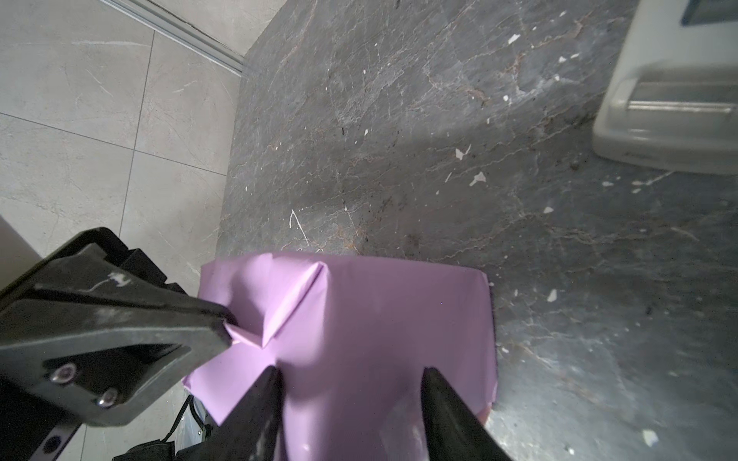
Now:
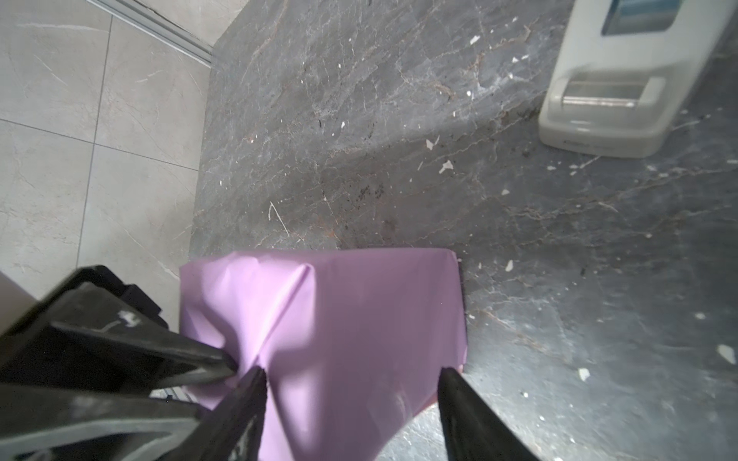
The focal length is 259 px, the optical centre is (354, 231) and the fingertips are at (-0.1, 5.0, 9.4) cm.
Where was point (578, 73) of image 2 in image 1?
[650, 71]
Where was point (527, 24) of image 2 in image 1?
[577, 18]
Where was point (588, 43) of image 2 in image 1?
[663, 35]
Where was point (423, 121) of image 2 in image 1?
[452, 129]
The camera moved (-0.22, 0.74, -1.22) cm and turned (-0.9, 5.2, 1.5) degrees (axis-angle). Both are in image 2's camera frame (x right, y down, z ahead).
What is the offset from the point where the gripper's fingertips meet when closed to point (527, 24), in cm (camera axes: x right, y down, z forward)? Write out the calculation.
In image 1: (577, 18)
Lens distortion: small
Without the rotation = (577, 18) rotated by (0.9, -5.2, -1.5) degrees = (536, 21)
Parallax in x = 536 − 527 = 9 px, too small to triangulate
Estimated depth ≈ 17.1 cm
Right of the camera ≈ 11.5 cm
Down from the camera ≈ -12.8 cm
Offset = (right, down, depth) − fingertips = (11.5, -12.8, 17.1) − (-0.1, 5.0, 9.4) = (11.6, -17.8, 7.7) cm
Between the fingers? no
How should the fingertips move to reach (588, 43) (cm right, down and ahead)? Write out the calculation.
In image 1: (663, 35)
Lens distortion: small
Without the rotation = (663, 35) rotated by (0.9, -5.2, -1.5) degrees = (610, 40)
Parallax in x = 610 − 588 = 22 px
Pixels from centre = 610 − 354 = 256 px
Depth = (focal length × move right − pixels from centre × move ahead) ÷ parallax = (259 × (-0.22) − 256 × (-1.22)) ÷ 22 = (-56.98 − (-312.32)) ÷ 22 = 255.34 ÷ 22 = 11.6 cm
Right of the camera ≈ 10.6 cm
Down from the camera ≈ -7.9 cm
Offset = (right, down, depth) − fingertips = (10.6, -7.9, 11.6) − (-0.1, 5.0, 9.4) = (10.7, -12.9, 2.2) cm
Between the fingers? no
